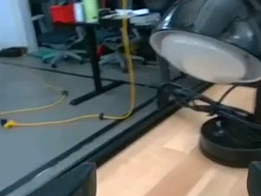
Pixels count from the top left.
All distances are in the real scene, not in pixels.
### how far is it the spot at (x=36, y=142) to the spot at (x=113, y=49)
approx. 1.9m

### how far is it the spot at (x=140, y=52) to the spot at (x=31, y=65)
approx. 1.5m

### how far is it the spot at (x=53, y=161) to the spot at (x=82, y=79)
approx. 1.6m

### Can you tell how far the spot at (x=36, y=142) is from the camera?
approx. 2.2m

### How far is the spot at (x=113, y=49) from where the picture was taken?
approx. 3.8m

